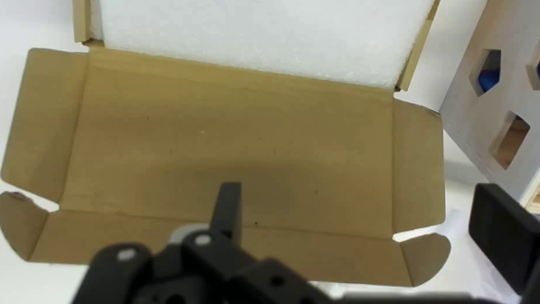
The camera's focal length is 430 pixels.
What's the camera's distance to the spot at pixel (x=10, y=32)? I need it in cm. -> Approximately 35.0 cm.
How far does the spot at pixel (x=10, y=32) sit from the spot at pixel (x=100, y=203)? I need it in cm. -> Approximately 17.1 cm.
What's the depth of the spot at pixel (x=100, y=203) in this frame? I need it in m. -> Maybe 0.297 m.
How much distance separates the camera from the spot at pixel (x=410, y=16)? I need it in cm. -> 31.9 cm, roughly.
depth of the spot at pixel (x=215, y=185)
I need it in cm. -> Depth: 31.7 cm.
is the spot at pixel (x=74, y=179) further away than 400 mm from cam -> No.
